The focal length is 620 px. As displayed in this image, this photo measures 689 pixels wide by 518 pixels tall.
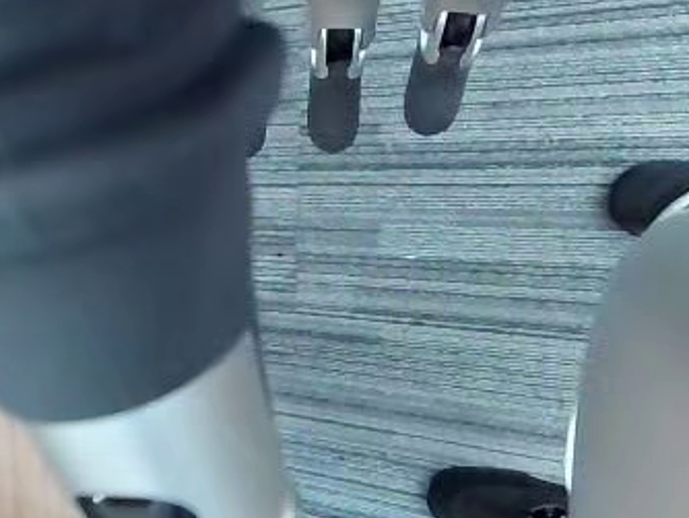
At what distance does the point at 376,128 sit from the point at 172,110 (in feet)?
1.95

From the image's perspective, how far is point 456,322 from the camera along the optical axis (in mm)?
617

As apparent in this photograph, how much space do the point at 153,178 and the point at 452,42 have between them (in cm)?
11.8

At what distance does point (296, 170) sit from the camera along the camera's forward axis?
2.154 ft

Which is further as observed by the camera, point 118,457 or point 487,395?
point 487,395

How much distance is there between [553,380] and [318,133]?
47.6 centimetres

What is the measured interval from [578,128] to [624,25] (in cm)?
8.6

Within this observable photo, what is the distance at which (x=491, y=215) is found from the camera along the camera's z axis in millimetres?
598

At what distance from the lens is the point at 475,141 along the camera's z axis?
0.60 m

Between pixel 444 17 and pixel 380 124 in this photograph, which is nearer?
pixel 444 17

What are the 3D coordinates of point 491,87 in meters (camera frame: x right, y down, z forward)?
(0.128, -0.152, 0.590)

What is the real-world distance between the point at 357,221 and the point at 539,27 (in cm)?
23.1

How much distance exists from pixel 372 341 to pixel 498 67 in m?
0.28

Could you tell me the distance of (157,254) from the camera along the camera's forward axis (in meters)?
0.05

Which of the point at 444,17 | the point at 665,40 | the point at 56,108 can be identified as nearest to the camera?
the point at 56,108

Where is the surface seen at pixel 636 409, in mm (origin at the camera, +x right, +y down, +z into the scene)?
(69, 36, 159)

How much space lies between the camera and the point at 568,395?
0.59 meters

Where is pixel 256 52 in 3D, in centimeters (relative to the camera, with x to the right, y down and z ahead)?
(-0.8, -1.7, 5.3)

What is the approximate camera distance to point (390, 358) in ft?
2.11

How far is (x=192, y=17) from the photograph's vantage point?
4.5 cm

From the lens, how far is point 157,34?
42 mm

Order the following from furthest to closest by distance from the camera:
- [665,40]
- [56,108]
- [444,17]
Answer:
1. [665,40]
2. [444,17]
3. [56,108]
